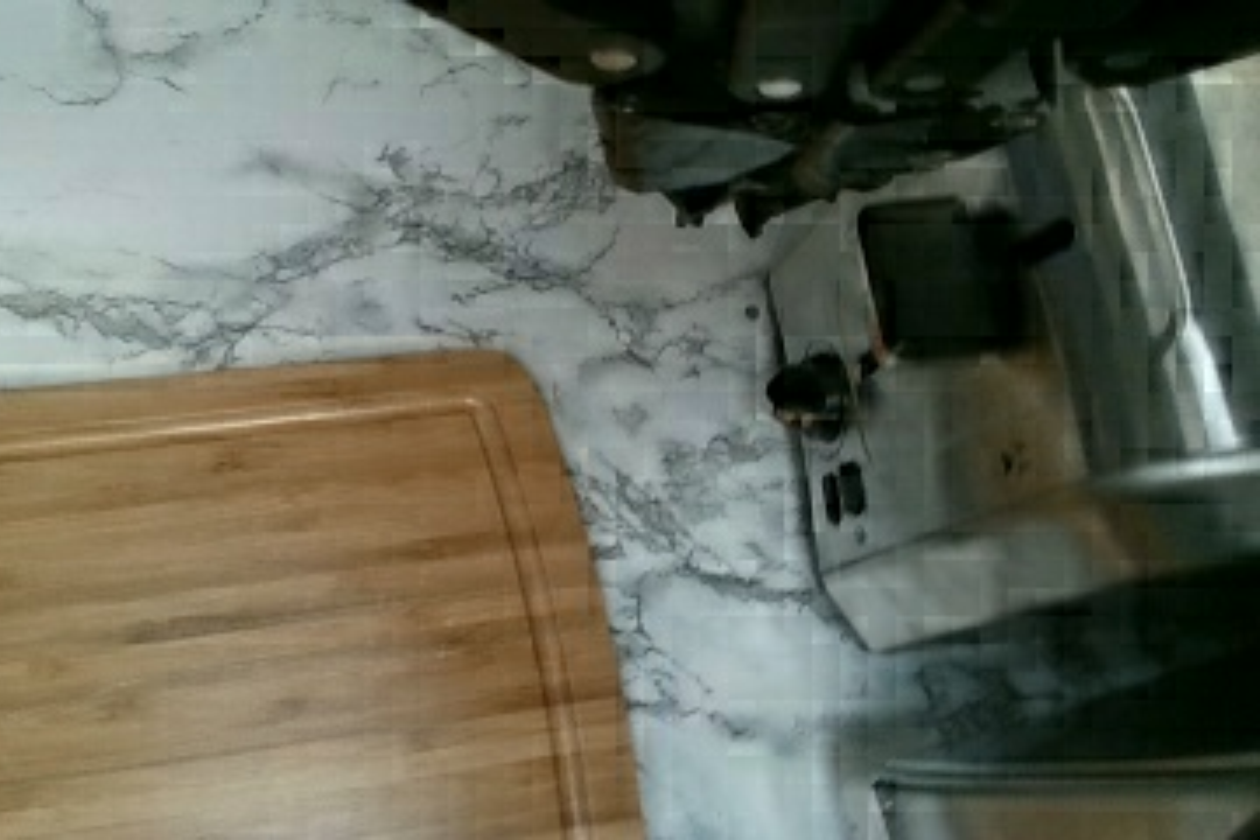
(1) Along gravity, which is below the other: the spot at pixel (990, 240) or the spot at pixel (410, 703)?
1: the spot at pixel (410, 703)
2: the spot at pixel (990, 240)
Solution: 1
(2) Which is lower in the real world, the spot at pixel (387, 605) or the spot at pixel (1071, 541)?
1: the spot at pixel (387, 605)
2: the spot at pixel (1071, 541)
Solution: 1
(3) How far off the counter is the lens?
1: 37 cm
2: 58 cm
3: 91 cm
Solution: 1
